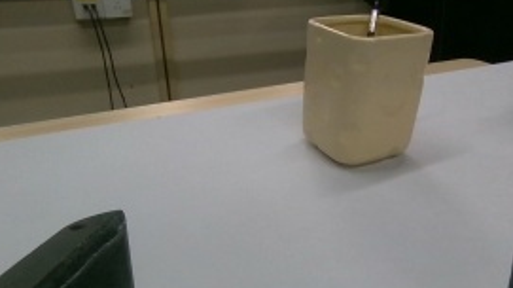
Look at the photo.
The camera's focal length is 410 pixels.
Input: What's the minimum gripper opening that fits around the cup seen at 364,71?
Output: 9.6 centimetres
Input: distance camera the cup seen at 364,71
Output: 30.2 centimetres
